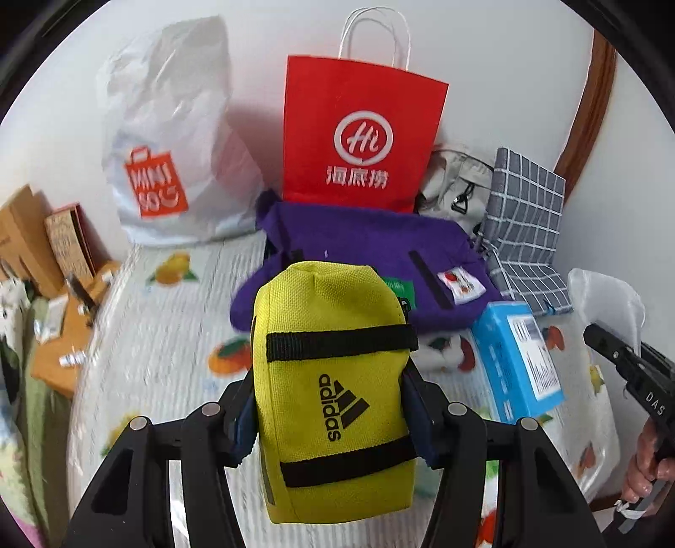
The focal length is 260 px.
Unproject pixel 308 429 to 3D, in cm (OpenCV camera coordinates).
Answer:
(-0.9, 4.8, 8.2)

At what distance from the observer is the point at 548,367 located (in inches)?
9.28

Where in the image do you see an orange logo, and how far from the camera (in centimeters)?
[157,184], 24.5 centimeters

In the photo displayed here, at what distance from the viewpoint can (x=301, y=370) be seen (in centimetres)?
8.9

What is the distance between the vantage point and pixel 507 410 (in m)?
0.236

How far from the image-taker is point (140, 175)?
0.757 ft

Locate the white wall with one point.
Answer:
[506,84]

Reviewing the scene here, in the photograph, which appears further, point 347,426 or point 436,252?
point 436,252

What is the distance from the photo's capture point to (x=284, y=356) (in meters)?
0.090

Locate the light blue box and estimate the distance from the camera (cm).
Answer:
(515,363), 23.8 cm

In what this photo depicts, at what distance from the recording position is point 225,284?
0.323 m

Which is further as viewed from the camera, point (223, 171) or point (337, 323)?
point (223, 171)

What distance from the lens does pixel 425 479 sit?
0.666ft

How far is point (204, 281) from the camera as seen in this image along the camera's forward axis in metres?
0.321

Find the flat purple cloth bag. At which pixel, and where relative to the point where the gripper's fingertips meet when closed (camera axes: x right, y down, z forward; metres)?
(367, 253), offset (0.053, -0.095, 0.264)

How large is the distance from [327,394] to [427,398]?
3.6 centimetres

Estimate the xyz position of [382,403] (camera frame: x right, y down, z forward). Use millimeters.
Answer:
(19, 42, 91)

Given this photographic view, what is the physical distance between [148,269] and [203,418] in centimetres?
35.0

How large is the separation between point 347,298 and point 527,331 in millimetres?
299

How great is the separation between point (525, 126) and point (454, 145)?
10.89 inches

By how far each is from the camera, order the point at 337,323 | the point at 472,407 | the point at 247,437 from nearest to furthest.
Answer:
the point at 247,437 < the point at 337,323 < the point at 472,407
